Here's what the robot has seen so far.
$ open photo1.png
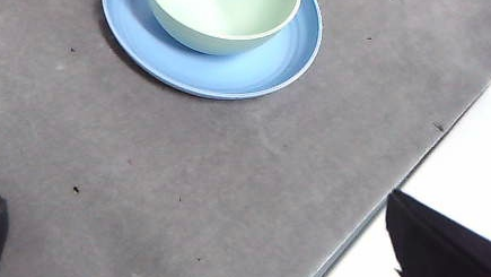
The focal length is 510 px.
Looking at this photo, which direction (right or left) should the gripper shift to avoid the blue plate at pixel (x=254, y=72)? left
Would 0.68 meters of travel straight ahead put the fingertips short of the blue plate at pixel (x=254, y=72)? no
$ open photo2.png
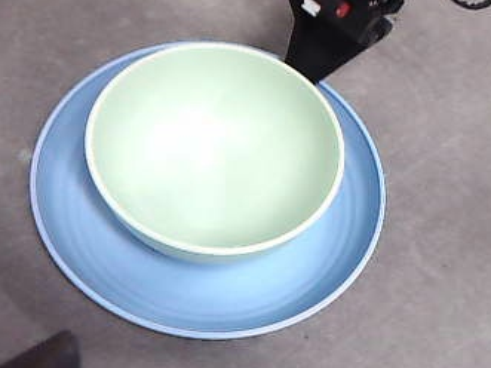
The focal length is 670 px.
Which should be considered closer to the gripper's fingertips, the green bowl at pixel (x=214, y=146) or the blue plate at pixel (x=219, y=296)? the blue plate
